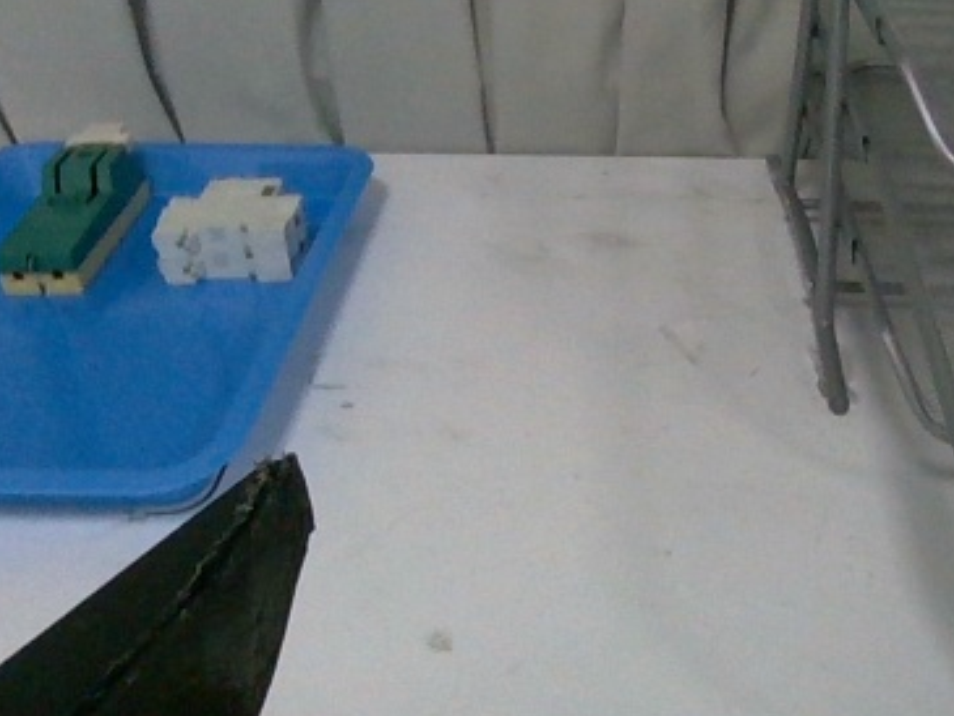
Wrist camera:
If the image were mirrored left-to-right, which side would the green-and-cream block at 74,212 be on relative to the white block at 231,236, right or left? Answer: right
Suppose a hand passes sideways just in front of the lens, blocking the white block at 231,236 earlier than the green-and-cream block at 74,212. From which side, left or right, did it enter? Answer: right
